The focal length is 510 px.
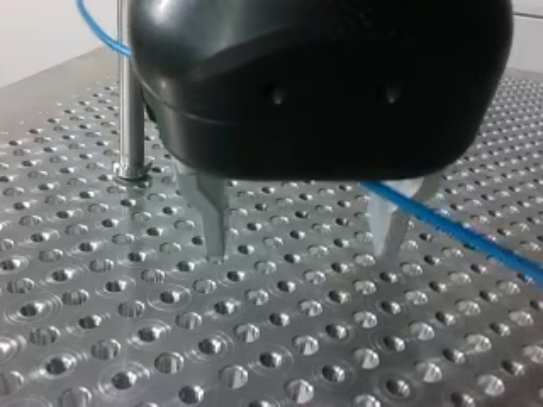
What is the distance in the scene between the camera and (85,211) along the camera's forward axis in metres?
0.228

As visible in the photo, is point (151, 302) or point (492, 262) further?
point (492, 262)

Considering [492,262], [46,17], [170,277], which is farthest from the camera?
[46,17]

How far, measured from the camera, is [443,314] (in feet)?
0.642

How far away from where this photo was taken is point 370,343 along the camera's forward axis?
0.574 ft

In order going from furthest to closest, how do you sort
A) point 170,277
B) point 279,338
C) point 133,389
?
1. point 170,277
2. point 279,338
3. point 133,389

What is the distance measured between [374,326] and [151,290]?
8.1cm

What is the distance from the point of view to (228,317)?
17.7 cm

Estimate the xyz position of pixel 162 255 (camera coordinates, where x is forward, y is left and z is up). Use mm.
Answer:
(205, 44, -21)

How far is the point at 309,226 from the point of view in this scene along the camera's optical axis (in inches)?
9.48

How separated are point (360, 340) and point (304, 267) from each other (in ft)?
0.144

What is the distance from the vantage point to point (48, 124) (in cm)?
30.9

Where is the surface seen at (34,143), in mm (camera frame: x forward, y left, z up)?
(283, 130, 33)

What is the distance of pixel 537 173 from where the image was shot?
0.341 m

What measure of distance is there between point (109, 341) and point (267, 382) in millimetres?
51

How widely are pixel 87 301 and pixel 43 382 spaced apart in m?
0.036

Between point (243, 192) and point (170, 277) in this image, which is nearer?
point (170, 277)

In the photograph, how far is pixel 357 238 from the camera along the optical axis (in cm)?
23.7

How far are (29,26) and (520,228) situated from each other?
122.2cm

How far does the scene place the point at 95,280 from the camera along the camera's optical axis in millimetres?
186

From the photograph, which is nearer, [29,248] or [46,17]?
[29,248]

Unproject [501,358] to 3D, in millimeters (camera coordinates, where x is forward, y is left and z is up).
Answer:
(177, -79, -53)
